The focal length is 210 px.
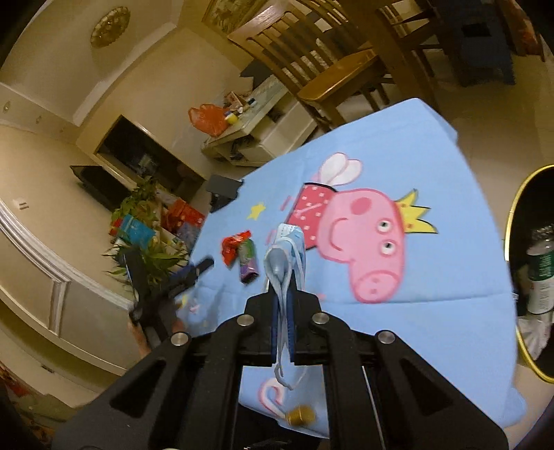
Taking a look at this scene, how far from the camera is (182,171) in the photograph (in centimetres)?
343.7

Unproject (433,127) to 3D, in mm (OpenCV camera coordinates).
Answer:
(225, -140, 230)

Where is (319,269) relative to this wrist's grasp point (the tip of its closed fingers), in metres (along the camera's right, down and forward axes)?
(0.046, 0.021, 0.122)

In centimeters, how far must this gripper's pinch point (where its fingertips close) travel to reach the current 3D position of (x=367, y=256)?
12.8

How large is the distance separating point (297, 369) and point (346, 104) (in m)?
1.745

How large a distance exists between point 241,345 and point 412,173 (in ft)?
0.864

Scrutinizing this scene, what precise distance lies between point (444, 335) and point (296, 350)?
14.4 centimetres

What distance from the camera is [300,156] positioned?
44.4 centimetres

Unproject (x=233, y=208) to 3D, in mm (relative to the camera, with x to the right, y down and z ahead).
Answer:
(-125, -37, 551)

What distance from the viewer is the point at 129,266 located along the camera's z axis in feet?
0.787

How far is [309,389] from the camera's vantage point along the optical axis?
0.526 feet

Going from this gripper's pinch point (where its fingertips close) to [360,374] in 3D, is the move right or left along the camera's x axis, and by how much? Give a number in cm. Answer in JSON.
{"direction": "right", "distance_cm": 2.2}

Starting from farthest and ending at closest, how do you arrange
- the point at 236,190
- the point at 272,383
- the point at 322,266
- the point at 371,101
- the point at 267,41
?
1. the point at 371,101
2. the point at 267,41
3. the point at 236,190
4. the point at 322,266
5. the point at 272,383

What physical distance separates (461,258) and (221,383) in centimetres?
20.5

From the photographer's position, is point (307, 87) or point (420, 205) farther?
point (307, 87)

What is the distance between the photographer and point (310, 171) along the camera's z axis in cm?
38.2

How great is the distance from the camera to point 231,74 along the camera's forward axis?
2.985 metres

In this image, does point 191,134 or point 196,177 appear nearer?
point 191,134

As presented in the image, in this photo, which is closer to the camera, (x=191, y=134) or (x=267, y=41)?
(x=267, y=41)

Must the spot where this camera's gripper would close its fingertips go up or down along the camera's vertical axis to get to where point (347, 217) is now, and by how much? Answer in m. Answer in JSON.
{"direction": "up", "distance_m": 0.043}

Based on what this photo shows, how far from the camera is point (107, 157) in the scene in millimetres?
2505

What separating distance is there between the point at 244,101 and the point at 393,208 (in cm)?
195.4

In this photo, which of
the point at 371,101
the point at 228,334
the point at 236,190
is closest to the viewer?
the point at 228,334

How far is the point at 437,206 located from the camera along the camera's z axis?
0.601 ft

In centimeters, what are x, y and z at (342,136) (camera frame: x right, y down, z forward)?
(11.8, -16.1, 36.7)

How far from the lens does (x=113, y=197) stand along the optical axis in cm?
194.4

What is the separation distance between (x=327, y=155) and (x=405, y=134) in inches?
5.92
